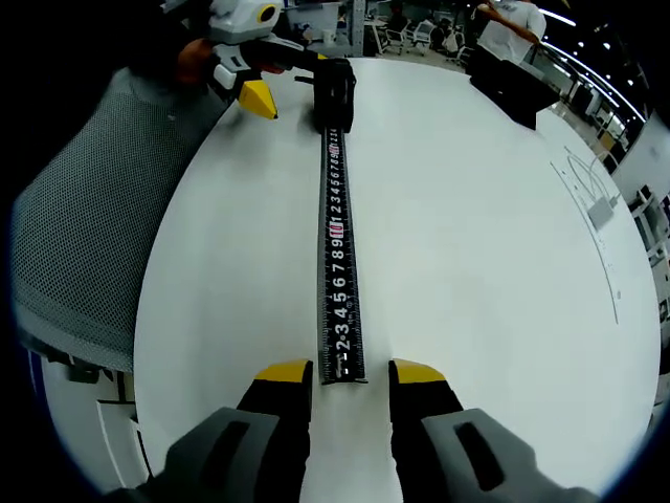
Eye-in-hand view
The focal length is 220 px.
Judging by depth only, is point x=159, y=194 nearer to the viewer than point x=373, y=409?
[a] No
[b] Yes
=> a
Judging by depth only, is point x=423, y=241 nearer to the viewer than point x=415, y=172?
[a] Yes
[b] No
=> a
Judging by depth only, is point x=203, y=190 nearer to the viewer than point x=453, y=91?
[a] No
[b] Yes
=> b
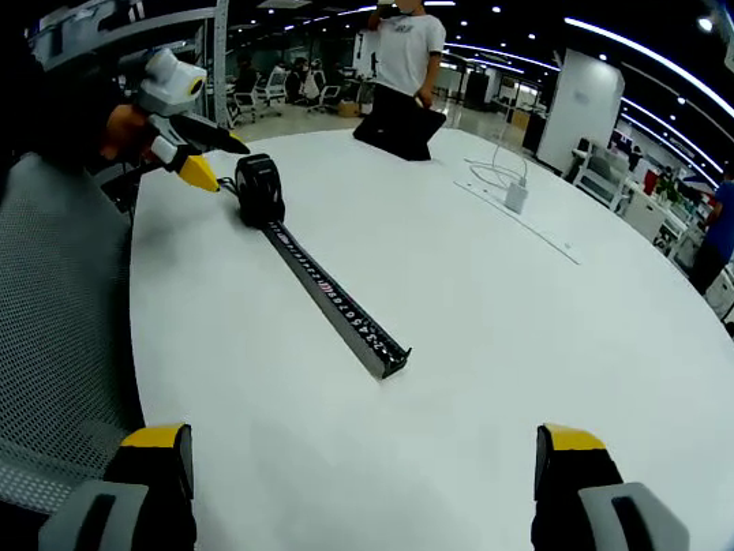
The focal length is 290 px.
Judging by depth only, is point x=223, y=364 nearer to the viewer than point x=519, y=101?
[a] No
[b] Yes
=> b
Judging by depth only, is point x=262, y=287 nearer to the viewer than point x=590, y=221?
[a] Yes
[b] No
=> a
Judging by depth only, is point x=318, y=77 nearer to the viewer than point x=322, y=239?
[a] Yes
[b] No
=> b
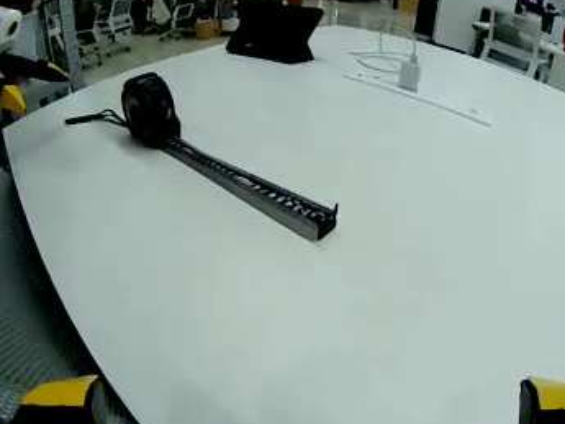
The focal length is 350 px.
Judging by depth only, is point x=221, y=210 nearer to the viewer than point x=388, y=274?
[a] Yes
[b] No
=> b
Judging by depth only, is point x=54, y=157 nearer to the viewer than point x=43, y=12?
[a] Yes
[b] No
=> a
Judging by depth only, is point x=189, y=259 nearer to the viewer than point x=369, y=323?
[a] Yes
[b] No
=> b
